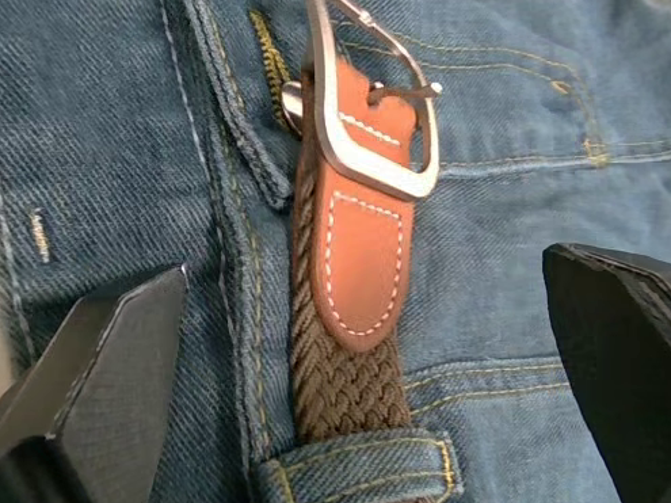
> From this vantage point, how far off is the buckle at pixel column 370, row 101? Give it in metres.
~0.126 metres.
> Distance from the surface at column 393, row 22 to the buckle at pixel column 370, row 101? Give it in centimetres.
~4.7 centimetres.
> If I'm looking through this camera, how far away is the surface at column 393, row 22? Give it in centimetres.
~15.8 centimetres.
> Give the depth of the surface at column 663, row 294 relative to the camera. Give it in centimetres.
~7.2 centimetres.
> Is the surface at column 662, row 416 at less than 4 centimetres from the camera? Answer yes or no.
No.
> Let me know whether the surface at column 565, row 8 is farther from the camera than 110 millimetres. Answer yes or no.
Yes.
